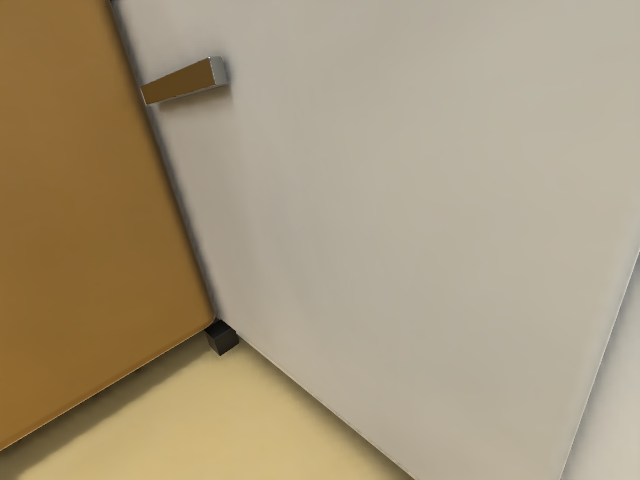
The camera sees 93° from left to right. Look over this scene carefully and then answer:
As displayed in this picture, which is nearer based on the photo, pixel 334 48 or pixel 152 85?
pixel 334 48

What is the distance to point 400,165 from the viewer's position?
0.688ft

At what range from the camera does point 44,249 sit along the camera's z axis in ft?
1.40

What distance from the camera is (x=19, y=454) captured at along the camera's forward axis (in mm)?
511

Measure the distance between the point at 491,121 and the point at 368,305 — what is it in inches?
7.36

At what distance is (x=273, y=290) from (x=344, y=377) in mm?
147

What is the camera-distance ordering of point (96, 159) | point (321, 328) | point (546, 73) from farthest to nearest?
1. point (96, 159)
2. point (321, 328)
3. point (546, 73)

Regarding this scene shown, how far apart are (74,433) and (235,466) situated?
0.32 metres

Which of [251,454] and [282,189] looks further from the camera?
[251,454]

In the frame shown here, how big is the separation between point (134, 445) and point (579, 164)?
0.67m

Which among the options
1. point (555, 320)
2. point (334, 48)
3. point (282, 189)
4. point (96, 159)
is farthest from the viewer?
point (96, 159)

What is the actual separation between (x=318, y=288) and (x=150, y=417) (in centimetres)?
44.8

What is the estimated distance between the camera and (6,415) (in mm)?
436

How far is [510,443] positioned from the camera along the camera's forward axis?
0.23m

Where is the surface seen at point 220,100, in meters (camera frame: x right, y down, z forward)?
(-0.111, -0.155, 0.337)

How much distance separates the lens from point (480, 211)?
0.18 metres

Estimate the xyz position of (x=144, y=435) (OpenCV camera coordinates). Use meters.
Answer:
(-0.297, 0.331, 0.513)

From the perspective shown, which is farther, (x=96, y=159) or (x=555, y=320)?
(x=96, y=159)

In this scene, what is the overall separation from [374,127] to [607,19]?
12.0 centimetres

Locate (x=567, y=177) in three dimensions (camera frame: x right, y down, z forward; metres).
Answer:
(0.121, -0.030, 0.148)

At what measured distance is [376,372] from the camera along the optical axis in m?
0.33

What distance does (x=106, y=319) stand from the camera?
500 mm

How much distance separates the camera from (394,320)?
27.4 cm
